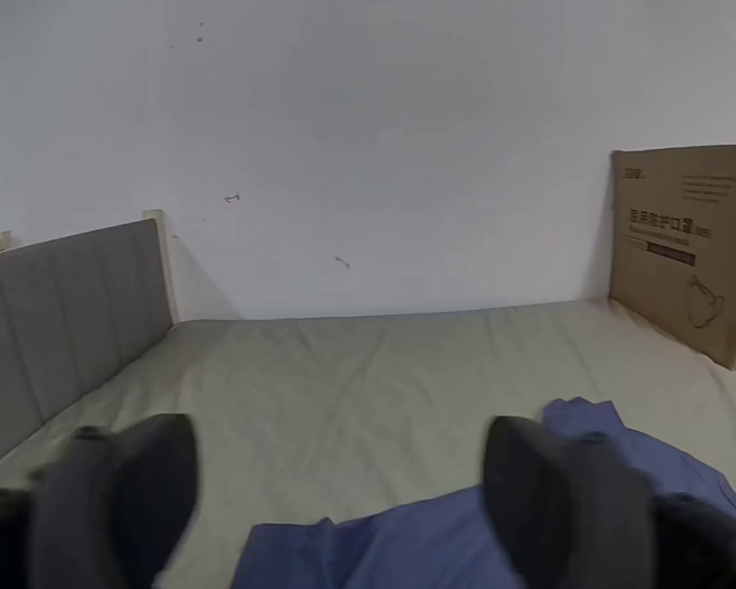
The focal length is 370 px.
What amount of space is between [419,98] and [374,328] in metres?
0.684

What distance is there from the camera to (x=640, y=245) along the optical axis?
94.1 centimetres

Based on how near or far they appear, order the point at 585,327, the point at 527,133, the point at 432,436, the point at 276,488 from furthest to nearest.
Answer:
the point at 527,133 > the point at 585,327 > the point at 432,436 > the point at 276,488

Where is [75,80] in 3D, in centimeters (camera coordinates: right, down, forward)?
(-108.3, -77.0, 92.3)

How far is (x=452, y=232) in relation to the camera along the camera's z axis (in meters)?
1.103

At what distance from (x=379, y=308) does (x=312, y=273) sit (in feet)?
0.779

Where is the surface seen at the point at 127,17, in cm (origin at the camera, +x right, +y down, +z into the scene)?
(-84.5, -96.1, 86.6)

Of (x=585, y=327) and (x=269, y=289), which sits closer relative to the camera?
(x=585, y=327)

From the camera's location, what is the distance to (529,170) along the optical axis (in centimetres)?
104.2

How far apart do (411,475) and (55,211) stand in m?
1.496

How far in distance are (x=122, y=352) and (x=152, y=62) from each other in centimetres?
94.0

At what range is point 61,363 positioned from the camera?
605 millimetres

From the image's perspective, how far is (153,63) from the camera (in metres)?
0.928

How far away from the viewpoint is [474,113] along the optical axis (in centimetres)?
99.4

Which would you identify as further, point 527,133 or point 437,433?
point 527,133

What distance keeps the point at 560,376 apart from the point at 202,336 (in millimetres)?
939

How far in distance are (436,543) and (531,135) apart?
108.9 centimetres

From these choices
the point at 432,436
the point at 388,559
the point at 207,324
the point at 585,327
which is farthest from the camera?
the point at 207,324

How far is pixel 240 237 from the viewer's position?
3.634 ft

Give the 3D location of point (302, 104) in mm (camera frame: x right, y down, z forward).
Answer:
(-189, -560, 989)

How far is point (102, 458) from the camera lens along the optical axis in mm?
64

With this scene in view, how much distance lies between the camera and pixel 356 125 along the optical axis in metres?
1.009

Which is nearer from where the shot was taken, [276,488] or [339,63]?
[276,488]
